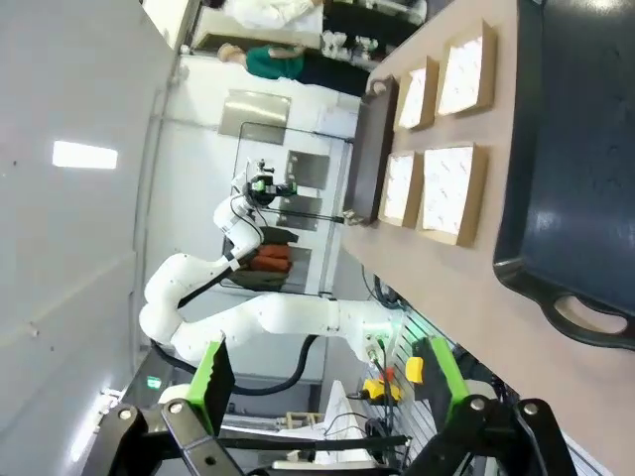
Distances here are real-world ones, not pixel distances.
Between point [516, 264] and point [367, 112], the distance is 805mm.
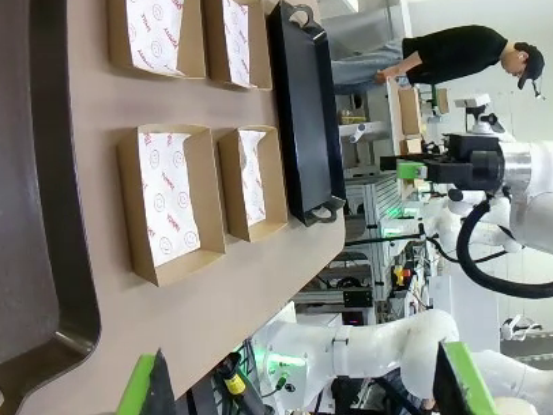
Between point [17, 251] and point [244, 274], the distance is 367mm.
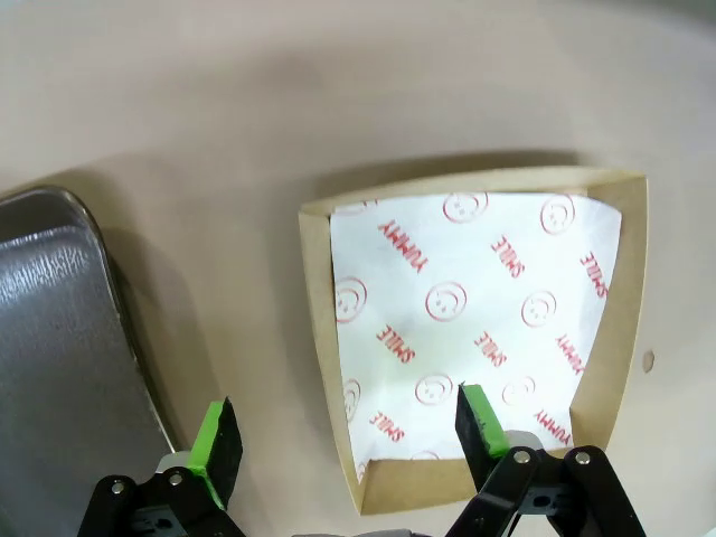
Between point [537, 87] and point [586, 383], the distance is 144mm.
